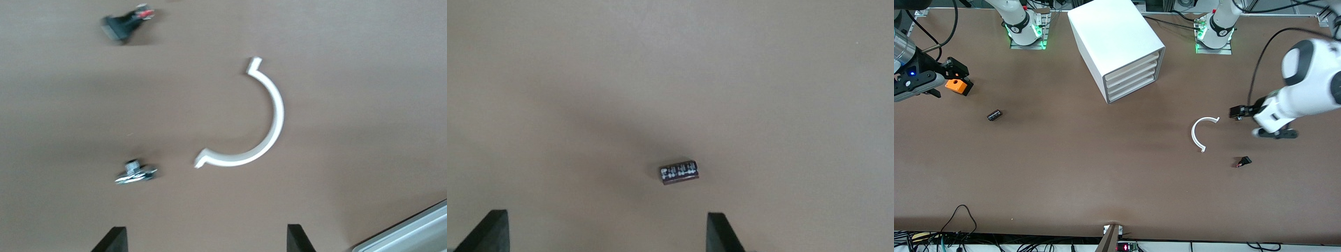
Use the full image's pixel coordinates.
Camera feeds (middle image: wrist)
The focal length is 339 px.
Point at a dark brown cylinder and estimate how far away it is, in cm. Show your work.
Position in the image: (679, 172)
Opposite edges: (660, 176), (696, 168)
Size in pixels = √((696 - 660)² + (176 - 168)²) = 37 px
Physical size ≈ 6.3 cm
Depth = focal length × physical size / size in pixels = 339 × 6.3 / 37 = 57.7 cm
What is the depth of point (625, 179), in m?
0.594
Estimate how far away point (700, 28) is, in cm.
55.6
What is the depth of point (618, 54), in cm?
56.6
